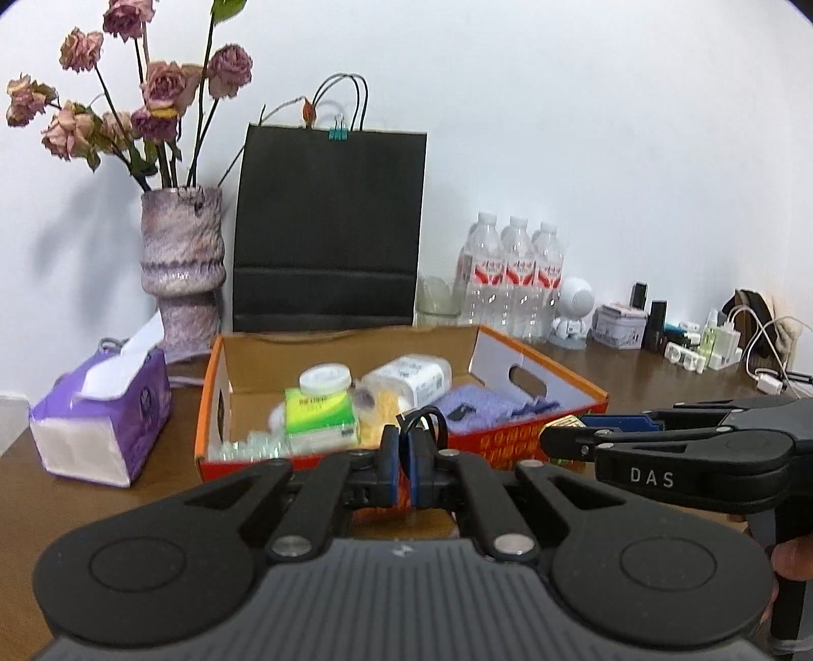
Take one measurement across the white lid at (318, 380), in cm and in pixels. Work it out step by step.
Actual size ≈ 4.0 cm
Edges: (299, 385), (350, 374)
Size in pixels = √((350 - 299)² + (385 - 374)²) = 52 px
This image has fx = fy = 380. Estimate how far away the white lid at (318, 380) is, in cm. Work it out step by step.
Distance = focal length × actual size / size in pixels = 380 × 4.0 / 52 = 29.2 cm
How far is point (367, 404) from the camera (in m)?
0.275
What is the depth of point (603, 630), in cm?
3.6
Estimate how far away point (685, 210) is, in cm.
74.0
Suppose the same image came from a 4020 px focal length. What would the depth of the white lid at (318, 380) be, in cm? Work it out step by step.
Distance = focal length × actual size / size in pixels = 4020 × 4.0 / 52 = 309.2 cm
